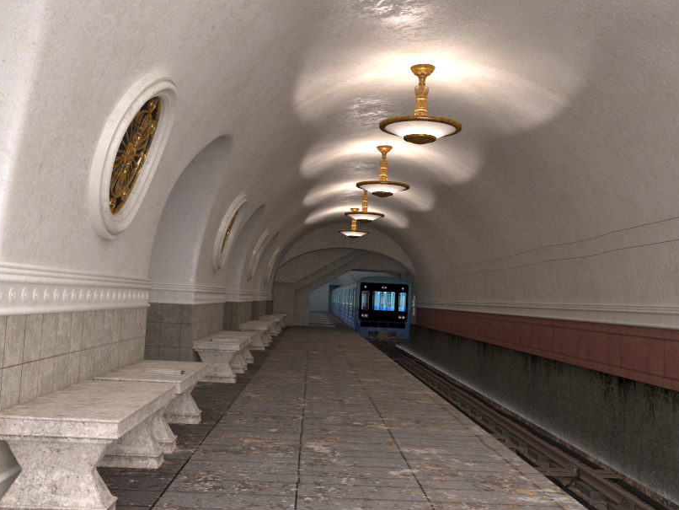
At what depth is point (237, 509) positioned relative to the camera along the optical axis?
3.97 meters

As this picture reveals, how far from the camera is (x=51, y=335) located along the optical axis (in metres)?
4.34

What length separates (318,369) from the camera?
11.9 m

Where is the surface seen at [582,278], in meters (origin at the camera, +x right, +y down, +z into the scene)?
(3.65, 0.35, 11.23)

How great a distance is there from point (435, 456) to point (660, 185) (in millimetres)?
4420

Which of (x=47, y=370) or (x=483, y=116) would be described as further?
(x=483, y=116)

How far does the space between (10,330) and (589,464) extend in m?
8.76

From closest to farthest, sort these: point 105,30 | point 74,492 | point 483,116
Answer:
1. point 74,492
2. point 105,30
3. point 483,116

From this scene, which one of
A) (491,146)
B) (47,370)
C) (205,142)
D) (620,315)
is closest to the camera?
(47,370)

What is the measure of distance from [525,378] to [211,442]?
32.5ft

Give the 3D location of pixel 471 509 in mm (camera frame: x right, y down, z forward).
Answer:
(732, 1410, 4181)

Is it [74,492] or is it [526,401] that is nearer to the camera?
[74,492]

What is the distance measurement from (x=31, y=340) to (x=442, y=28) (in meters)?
5.44

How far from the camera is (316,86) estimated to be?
890 centimetres

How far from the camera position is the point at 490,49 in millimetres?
8200

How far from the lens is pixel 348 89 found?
9.67 metres

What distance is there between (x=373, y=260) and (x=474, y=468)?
25509 millimetres

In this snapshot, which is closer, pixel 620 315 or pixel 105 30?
pixel 105 30

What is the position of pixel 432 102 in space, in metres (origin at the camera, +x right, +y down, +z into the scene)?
(1.33, -2.18, 10.64)

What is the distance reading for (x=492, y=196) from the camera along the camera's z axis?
45.8 ft

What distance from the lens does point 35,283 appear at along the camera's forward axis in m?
4.03

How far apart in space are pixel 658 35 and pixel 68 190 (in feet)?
16.5

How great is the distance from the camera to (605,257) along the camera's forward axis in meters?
10.3
